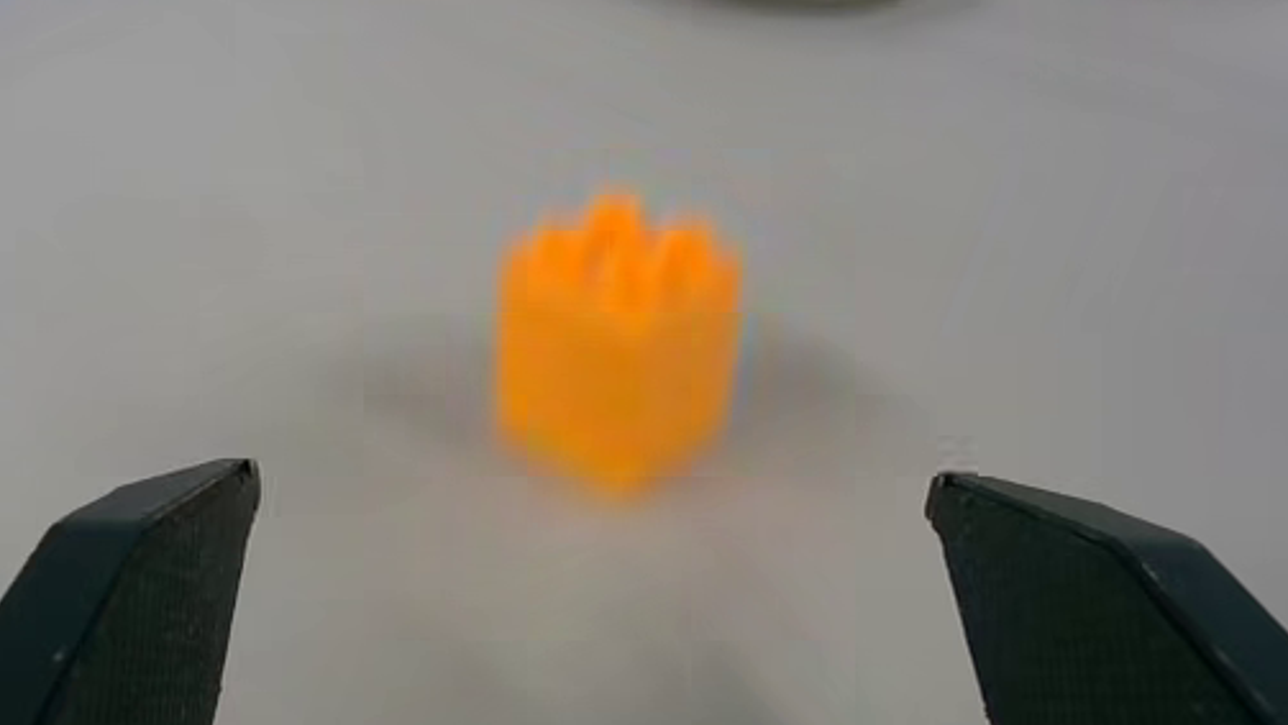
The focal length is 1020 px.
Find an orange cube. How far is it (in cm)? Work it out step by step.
Pixel: (618, 342)
Opposite edges: (496, 340), (739, 351)
Size in the image = sqrt((739 - 496)^2 + (351 - 340)^2) = 243 px
Actual size ≈ 4.9 cm
Depth = focal length * actual size / size in the image = 1020 * 4.9 / 243 = 20.6 cm
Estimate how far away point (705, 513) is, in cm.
19.1
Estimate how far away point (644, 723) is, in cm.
15.3
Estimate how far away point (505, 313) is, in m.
0.205
